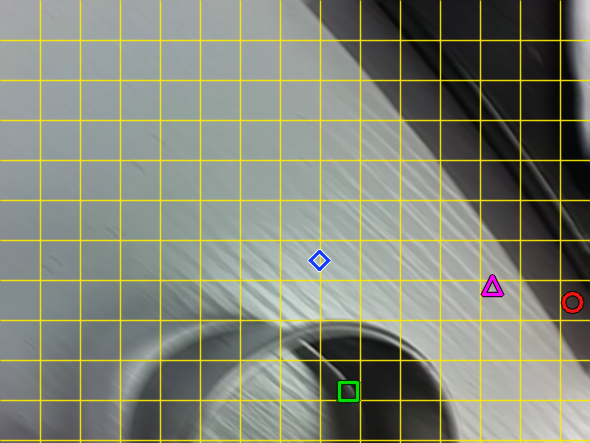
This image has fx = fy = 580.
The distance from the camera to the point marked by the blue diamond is 15.5 centimeters.
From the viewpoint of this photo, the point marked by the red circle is 19.3 centimeters away.
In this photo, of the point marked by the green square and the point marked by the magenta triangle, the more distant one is the point marked by the magenta triangle.
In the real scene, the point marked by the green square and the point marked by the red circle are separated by 10.1 centimeters, point to point.
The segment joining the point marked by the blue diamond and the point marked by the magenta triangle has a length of 6.2 centimeters.
